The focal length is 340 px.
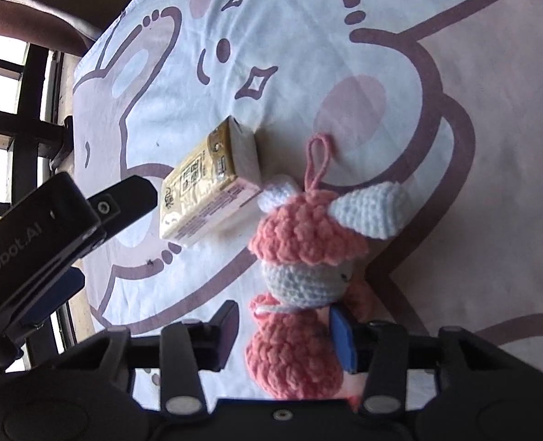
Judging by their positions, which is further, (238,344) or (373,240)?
(238,344)

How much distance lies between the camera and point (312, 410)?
56mm

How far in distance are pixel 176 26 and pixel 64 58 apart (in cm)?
57.6

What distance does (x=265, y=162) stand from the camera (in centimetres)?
21.2

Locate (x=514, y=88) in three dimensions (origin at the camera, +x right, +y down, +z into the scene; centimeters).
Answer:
(12.7, -7.1, 13.5)

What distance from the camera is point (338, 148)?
18.7cm

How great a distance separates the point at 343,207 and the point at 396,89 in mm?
85

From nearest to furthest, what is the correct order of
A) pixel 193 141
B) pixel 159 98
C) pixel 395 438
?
pixel 395 438 → pixel 193 141 → pixel 159 98

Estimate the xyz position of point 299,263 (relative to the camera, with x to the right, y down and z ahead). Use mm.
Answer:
(12, 19, 146)

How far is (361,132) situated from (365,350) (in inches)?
4.98

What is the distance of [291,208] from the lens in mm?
152

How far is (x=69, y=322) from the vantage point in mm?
469

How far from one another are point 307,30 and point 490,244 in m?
0.18

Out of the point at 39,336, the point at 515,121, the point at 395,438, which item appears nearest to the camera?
the point at 395,438

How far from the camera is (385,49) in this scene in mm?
176

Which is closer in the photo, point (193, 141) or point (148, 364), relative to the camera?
point (148, 364)

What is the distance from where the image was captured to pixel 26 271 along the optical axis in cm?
7.5

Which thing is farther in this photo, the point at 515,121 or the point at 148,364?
the point at 515,121

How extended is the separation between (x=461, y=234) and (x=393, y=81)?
0.303 ft

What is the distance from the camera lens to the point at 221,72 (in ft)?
0.81

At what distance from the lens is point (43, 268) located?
78 millimetres

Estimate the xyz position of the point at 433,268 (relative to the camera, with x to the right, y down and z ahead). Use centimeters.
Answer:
(8.1, 2.4, 15.5)

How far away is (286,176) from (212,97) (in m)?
0.10
